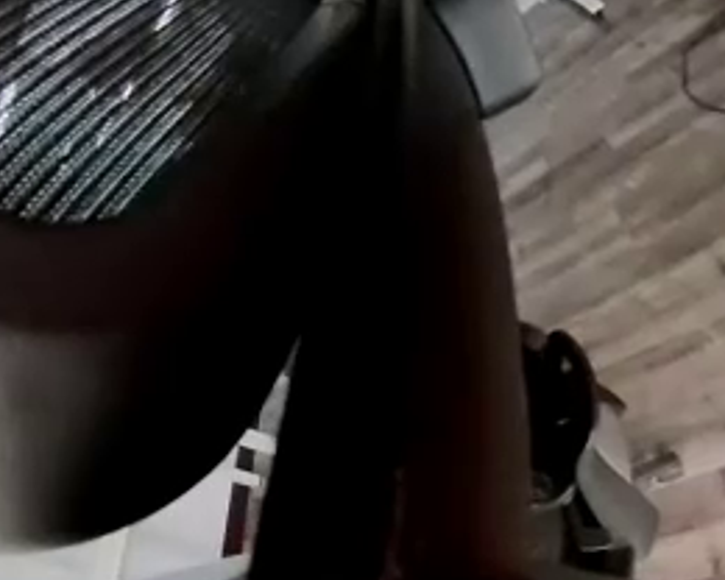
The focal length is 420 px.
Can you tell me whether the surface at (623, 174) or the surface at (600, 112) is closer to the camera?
surface at (623, 174)
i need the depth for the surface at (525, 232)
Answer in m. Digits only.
1.39
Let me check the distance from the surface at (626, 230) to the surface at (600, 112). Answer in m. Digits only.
0.55
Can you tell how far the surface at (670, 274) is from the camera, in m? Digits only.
0.92
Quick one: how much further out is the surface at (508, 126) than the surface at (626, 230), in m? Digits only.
0.67
